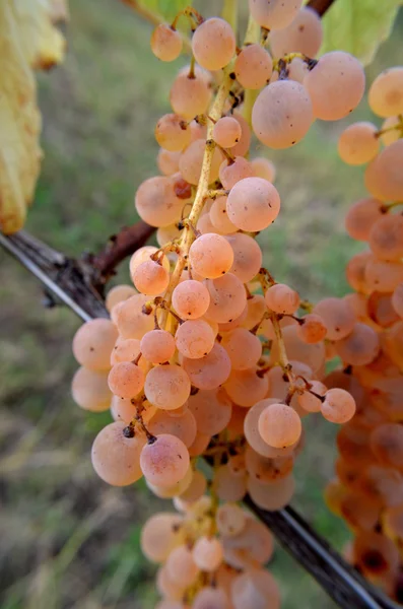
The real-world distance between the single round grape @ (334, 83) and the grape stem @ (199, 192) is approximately 1.5 inches.
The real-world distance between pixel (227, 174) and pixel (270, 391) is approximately 2.2 inches.
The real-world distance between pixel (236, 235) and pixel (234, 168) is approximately 0.6 inches.
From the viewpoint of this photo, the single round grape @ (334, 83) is 7.2 inches away.
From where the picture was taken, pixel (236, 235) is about 7.4 inches away.
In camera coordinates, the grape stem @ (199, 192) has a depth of 7.2 inches.
